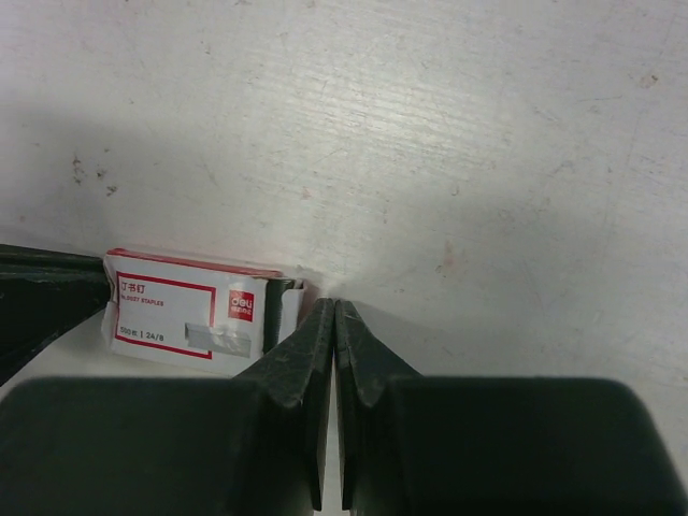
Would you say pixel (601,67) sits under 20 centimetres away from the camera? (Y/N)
Y
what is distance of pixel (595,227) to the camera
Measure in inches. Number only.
5.1
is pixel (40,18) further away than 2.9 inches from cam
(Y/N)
Y
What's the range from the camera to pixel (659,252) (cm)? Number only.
12.7
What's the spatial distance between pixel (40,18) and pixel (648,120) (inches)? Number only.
8.5
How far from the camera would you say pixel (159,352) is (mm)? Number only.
158
